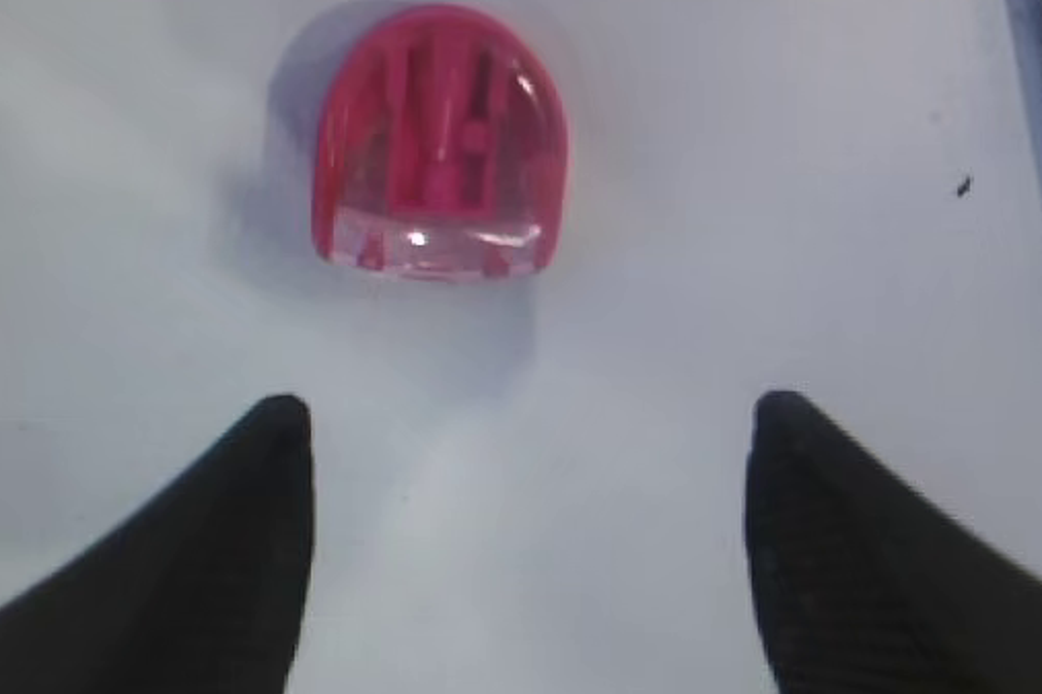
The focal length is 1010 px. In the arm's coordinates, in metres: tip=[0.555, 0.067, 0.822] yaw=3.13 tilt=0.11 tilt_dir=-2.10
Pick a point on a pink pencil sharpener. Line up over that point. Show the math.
Pink pencil sharpener: at (441, 145)
Spot straight below the gripper: (514, 311)
Gap right in the image ≈ -0.011 m
Gap up in the image ≈ 0.032 m
Image right, in the arm's axes = (cos(yaw), sin(yaw)) = (cos(3.13), sin(3.13)) = (-1.000, 0.012)
Image up, in the arm's axes = (-sin(yaw), cos(yaw)) = (-0.012, -1.000)
Move = gap right × image right + gap up × image up = -0.011 × (-1.000, 0.012) + 0.032 × (-0.012, -1.000) = (0.011, -0.032) m
Goal = tip + move = (0.555, 0.067) + (0.011, -0.032) = (0.566, 0.035) m
Distance to move = √(0.011² + (-0.032)²) = 0.034 m
Lined up to begin with (within 0.02 m)? 0.034 ≥ 0.02, so no
